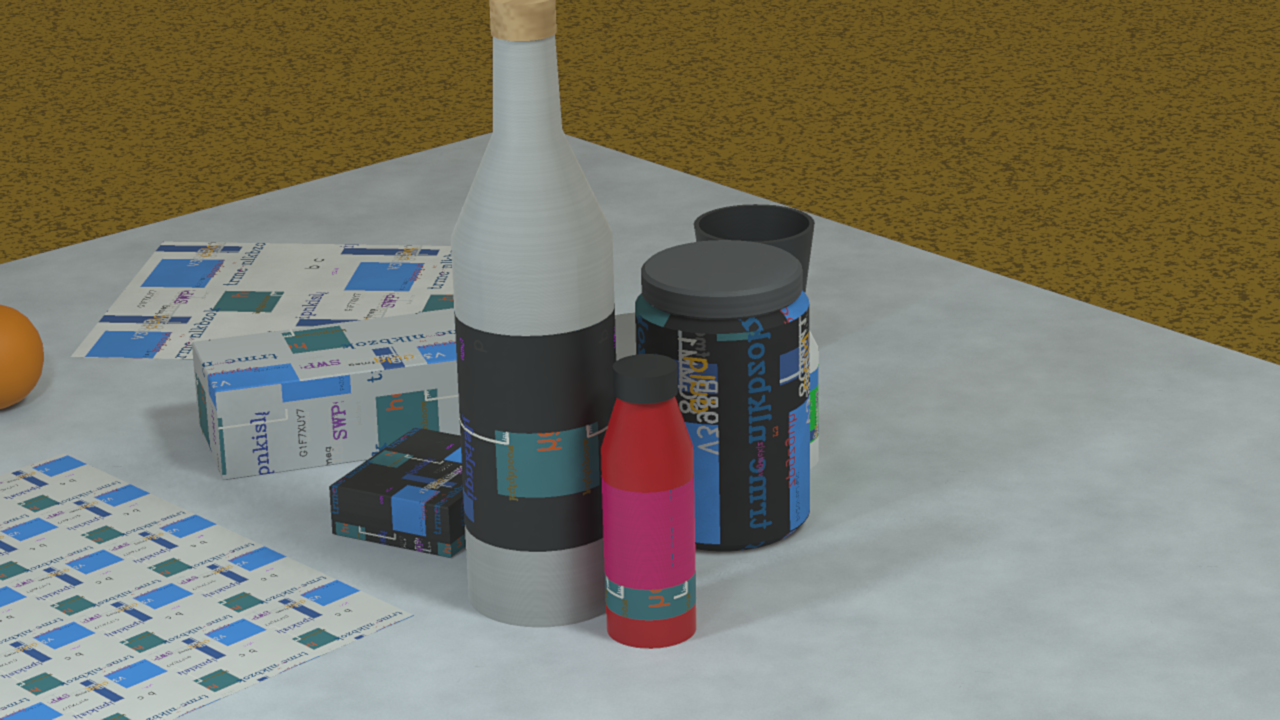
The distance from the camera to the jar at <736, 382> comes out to 1.5 m.
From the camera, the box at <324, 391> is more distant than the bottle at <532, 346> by 0.2 m.
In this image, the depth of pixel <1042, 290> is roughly 1.8 m.
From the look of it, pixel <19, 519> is 1.6 m from the camera.
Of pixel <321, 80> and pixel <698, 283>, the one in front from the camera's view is pixel <698, 283>.
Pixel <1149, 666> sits 1.4 m from the camera.
